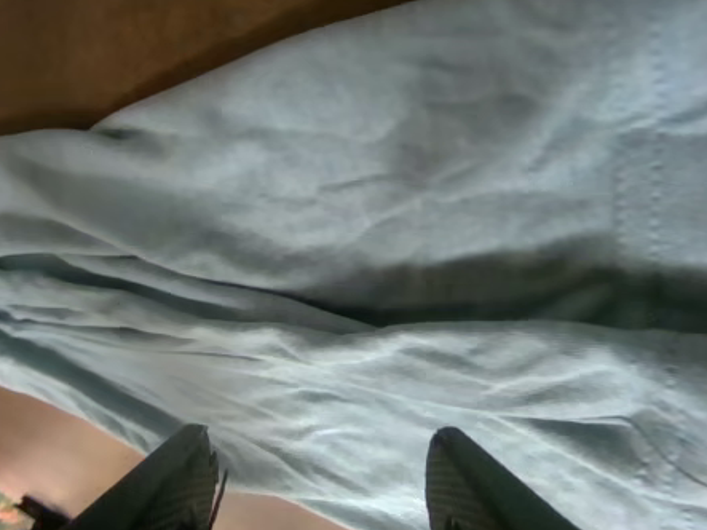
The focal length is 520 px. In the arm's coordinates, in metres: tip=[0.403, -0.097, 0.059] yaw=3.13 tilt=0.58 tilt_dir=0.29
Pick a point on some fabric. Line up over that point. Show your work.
Fabric: at (428, 225)
Where the gripper would land: (452, 273)
Offset right in the image ≈ -0.008 m
Offset up in the image ≈ 0.013 m
Image right, in the arm's axes = (cos(yaw), sin(yaw)) = (cos(3.13), sin(3.13)) = (-1.000, 0.012)
Image up, in the arm's axes = (-sin(yaw), cos(yaw)) = (-0.012, -1.000)
Move = offset right * image right + offset up * image up = -0.008 * (-1.000, 0.012) + 0.013 * (-0.012, -1.000) = (0.008, -0.013) m
Goal = tip + move = (0.403, -0.097) + (0.008, -0.013) = (0.411, -0.110) m
Distance to move = sqrt(0.008^2 + (-0.013)^2) = 0.015 m
Already lined up (within 0.02 m)? 0.015 < 0.02, so yes
